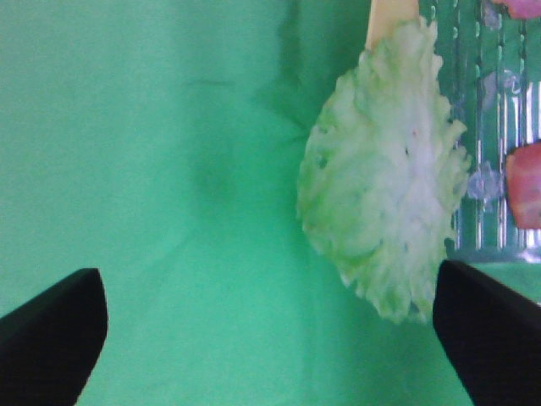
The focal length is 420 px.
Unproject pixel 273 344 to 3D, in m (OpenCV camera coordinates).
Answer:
(0.001, 0.082, 0.247)

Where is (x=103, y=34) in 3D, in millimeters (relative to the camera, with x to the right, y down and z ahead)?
(-93, -94, 231)

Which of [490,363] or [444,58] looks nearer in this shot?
[490,363]

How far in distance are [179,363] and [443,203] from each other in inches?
6.84

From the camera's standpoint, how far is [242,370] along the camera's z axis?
251 millimetres

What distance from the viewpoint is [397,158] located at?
16.8cm

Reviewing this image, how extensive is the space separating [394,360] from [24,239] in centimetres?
22.6

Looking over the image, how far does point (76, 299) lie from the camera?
0.341 feet

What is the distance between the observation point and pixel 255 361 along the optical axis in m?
0.25

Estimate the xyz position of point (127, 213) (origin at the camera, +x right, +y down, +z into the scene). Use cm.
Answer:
(-8.3, 0.6, 24.3)

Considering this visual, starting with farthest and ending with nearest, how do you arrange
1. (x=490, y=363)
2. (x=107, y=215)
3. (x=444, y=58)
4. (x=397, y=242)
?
1. (x=107, y=215)
2. (x=444, y=58)
3. (x=397, y=242)
4. (x=490, y=363)

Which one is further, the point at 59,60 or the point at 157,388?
the point at 157,388

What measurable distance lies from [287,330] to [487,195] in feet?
0.43

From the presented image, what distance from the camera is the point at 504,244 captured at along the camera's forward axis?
0.23m

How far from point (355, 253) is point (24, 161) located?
19.8cm

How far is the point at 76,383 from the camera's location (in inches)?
4.16

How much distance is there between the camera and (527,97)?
0.711 feet

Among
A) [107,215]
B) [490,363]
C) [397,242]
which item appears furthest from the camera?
[107,215]

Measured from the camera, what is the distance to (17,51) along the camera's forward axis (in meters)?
0.24

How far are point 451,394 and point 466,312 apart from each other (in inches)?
6.56

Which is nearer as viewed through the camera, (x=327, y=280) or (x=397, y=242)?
(x=397, y=242)

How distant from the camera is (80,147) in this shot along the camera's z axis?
0.789ft
